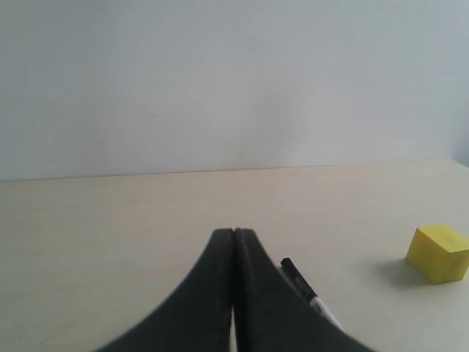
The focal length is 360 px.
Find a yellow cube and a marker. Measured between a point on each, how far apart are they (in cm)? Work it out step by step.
Yellow cube: pixel (440, 252), depth ≈ 51.8 cm
Marker: pixel (302, 284), depth ≈ 47.5 cm
Offset across the image ≈ 20.6 cm
Depth offset = 51.8 - 47.5 = 4.3 cm
Total distance = √(offset across the image² + depth offset²) = √(20.6² + 4.3²) = 21.0 cm
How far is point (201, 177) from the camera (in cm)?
74.1
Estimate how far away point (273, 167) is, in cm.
82.4
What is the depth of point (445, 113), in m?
0.926
